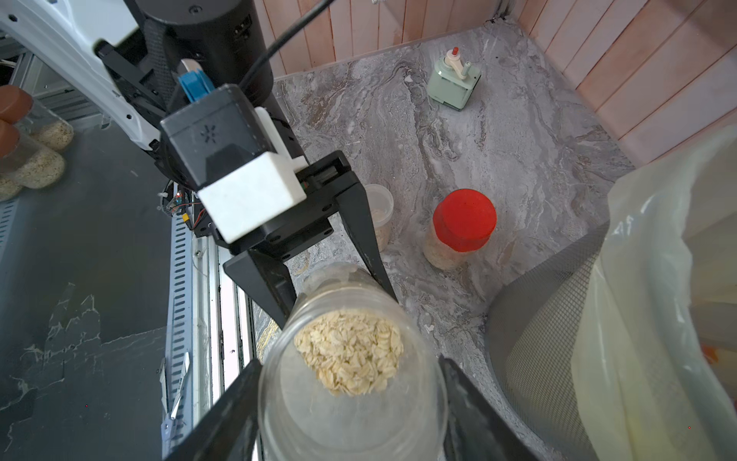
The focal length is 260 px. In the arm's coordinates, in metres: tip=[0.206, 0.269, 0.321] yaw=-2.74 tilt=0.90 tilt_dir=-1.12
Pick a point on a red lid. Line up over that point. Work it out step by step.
Red lid: pixel (464, 218)
Where the gripper would land: (355, 374)
Gap right in the image: about 0.119 m
Gap up in the image: about 0.146 m
Image right, in the arm's axes = (cos(yaw), sin(yaw)) = (cos(-2.74), sin(-2.74)) = (-0.920, -0.391)
Image up, in the arm's axes = (-sin(yaw), cos(yaw)) = (0.391, -0.920)
Move = gap right * image right + gap up * image up = 0.119 * (-0.920, -0.391) + 0.146 * (0.391, -0.920) = (-0.052, -0.181) m
New position = tip + move = (0.206, 0.269) + (-0.052, -0.181) = (0.154, 0.088) m
Length of the move = sqrt((-0.052)^2 + (-0.181)^2) = 0.188 m
Lined up before the move (within 0.02 m)? 0.188 >= 0.02, so no
